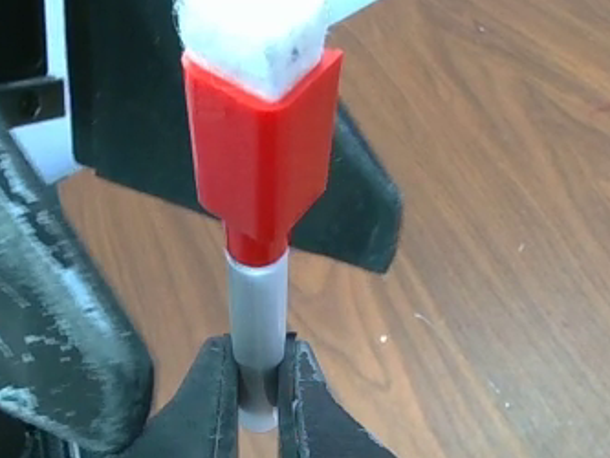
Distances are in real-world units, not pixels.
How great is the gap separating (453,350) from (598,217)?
0.408 feet

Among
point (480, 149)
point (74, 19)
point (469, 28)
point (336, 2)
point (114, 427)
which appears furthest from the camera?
point (336, 2)

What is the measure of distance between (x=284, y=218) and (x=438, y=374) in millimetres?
362

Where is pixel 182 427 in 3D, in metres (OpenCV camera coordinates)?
(-0.016, 0.026, 0.093)

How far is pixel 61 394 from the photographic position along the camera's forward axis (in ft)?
0.241

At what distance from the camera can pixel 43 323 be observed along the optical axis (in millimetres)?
71

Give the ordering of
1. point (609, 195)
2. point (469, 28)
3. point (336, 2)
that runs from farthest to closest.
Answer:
1. point (336, 2)
2. point (469, 28)
3. point (609, 195)

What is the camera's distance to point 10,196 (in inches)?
2.69

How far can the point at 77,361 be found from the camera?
0.071m

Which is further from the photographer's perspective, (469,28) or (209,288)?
(469,28)

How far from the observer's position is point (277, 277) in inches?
4.14

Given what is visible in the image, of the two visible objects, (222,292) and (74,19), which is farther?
(222,292)

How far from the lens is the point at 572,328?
419mm

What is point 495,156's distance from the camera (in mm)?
511

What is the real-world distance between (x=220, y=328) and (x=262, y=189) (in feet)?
1.413

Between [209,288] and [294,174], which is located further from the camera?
[209,288]

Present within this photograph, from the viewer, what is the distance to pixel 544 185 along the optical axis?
0.483 meters

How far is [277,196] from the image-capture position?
84 mm

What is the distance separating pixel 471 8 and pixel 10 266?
1.944 ft

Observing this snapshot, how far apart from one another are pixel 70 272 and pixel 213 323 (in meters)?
0.445

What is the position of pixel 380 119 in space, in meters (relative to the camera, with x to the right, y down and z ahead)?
(0.058, -0.084, 0.570)

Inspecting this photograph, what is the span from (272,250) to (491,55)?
1.676 feet

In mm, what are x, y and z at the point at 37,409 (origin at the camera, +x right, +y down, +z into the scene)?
(-29, 20, 76)
